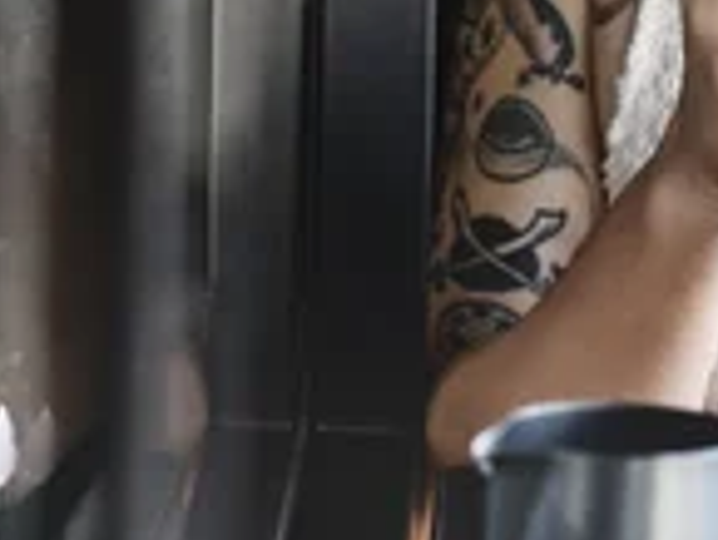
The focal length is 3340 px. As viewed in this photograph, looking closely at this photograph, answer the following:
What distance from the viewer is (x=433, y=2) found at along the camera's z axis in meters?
2.07

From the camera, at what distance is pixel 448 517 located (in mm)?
1506

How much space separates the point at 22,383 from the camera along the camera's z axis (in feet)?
2.46

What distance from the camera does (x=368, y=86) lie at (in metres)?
2.09

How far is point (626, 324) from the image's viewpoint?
171 cm

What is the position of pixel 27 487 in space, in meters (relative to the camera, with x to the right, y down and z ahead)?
(-0.08, 0.05, 0.76)

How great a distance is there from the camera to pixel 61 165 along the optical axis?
0.77 metres

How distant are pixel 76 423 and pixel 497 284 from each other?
112 centimetres

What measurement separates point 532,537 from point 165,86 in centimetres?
22

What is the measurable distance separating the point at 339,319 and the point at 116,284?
4.23ft

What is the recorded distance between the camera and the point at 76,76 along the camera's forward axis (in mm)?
790

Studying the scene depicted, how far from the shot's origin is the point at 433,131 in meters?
2.11

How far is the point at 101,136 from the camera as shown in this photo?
82 cm

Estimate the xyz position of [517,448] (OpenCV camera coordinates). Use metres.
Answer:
(0.06, 0.06, 1.17)

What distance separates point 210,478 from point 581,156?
2.26 feet

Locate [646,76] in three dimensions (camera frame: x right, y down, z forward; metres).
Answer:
(0.16, -0.11, 1.91)

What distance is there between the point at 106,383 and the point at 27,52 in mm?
144
